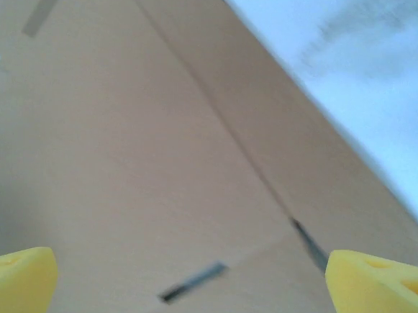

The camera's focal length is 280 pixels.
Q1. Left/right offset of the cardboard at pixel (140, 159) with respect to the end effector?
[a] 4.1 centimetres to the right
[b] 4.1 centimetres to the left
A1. b

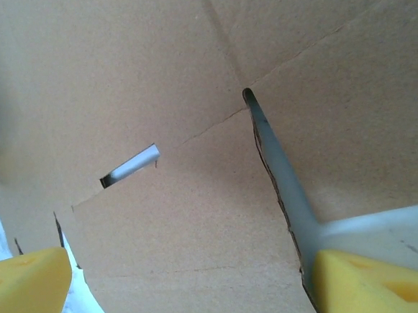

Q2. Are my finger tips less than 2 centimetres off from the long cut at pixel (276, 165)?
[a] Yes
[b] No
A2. b

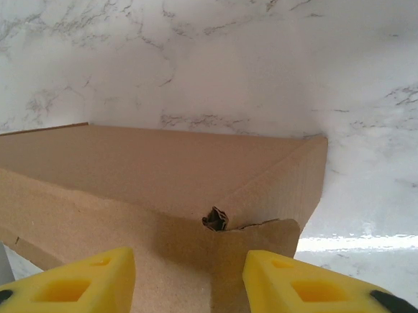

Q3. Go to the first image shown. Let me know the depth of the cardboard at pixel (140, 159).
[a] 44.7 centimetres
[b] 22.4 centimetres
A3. b

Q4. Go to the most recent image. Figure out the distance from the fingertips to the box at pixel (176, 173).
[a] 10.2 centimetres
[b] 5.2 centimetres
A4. b

